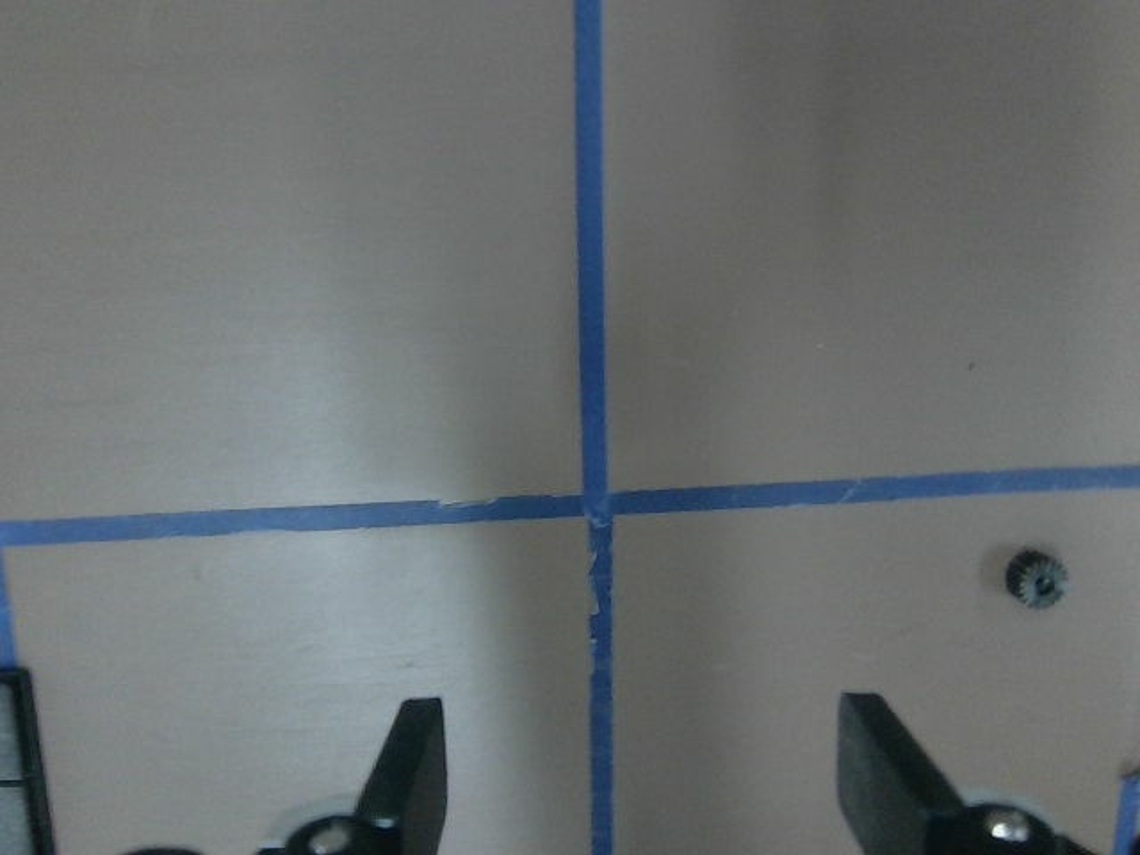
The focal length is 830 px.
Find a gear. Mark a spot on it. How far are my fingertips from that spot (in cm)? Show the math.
Where the fingertips would meet: at (638, 727), depth ≈ 16.0 cm
Gear: at (1035, 578), depth ≈ 32.3 cm
Forward = object depth - fingertip depth = 32.3 - 16.0 = 16.3 cm
Right of the fingertips ≈ 16.8 cm
Down from the fingertips ≈ 0.0 cm
Straight-line distance = sqrt(forward^2 + right^2 + down^2) = sqrt(16.3^2 + 16.8^2 + 0.0^2) = 23.4 cm
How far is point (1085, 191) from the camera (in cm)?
30.2
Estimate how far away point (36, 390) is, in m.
0.298
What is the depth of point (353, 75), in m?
0.283
